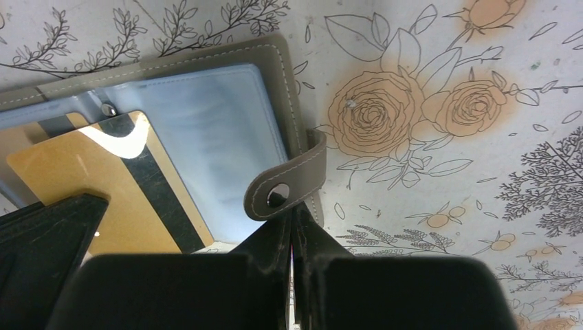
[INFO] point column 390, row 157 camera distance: 6 inches
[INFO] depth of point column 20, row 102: 5 inches
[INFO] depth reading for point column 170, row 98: 5 inches
